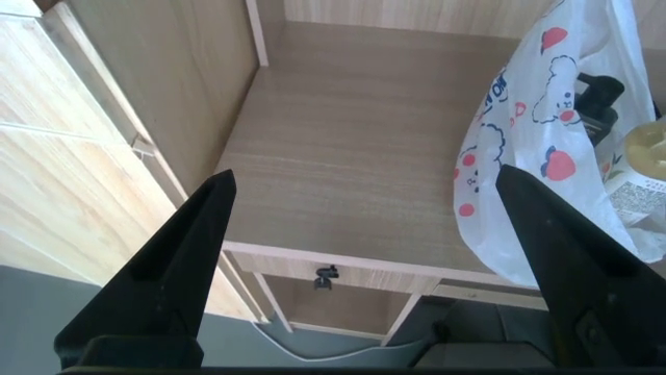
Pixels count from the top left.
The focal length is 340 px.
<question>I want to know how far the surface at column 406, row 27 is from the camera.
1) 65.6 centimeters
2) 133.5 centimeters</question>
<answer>1</answer>
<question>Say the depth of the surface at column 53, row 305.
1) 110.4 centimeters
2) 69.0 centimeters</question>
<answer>1</answer>
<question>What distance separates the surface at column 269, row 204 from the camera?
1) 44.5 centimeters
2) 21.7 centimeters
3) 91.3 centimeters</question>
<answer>1</answer>
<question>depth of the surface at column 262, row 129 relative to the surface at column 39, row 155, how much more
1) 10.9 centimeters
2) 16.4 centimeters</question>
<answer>1</answer>
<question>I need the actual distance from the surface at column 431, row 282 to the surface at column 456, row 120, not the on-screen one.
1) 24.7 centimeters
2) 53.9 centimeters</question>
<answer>1</answer>
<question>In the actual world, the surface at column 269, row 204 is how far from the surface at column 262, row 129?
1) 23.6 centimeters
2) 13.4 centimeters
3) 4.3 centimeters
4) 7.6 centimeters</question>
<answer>2</answer>
